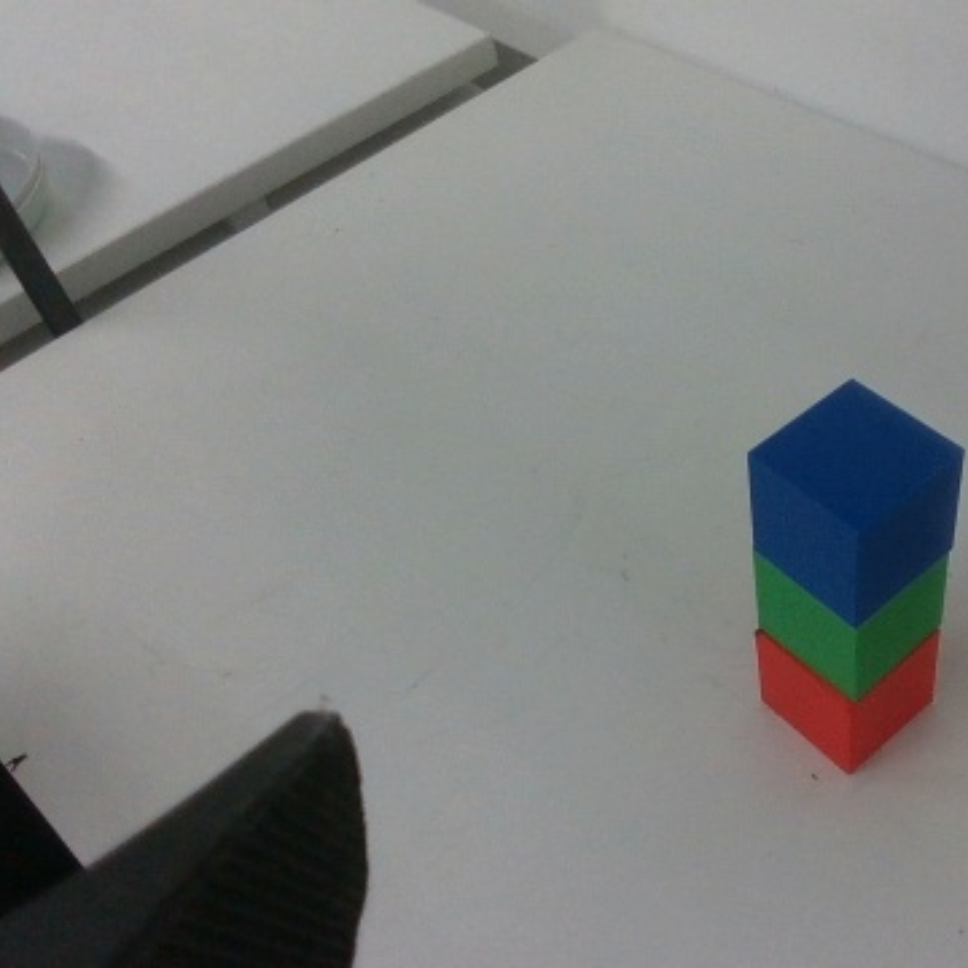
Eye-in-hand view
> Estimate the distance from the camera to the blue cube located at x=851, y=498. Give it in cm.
Approximately 37.8 cm.
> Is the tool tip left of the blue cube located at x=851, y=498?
Yes.
